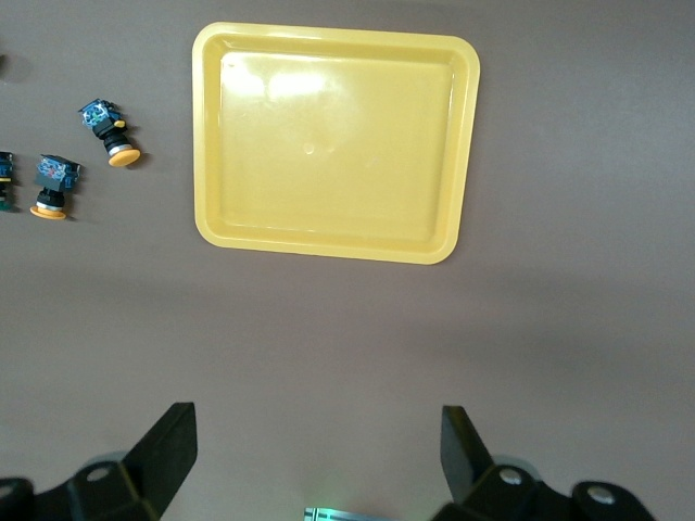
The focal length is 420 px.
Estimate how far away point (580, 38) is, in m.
0.48
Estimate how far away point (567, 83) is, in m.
0.49
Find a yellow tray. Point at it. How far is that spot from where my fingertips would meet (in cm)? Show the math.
Where the fingertips would meet: pixel (322, 415), depth: about 16.4 cm
Yellow tray: pixel (337, 35), depth: about 47.5 cm
Ahead = object depth - fingertip depth = 47.5 - 16.4 = 31.1 cm
Right of the fingertips: about -0.4 cm
Down from the fingertips: about -31.8 cm
Total distance = sqrt(ahead^2 + right^2 + down^2) = sqrt(31.1^2 + (-0.4)^2 + (-31.8)^2) = 44.5 cm
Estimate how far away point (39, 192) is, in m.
0.54
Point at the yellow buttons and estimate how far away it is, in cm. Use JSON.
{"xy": [51, 183], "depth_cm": 53.6}
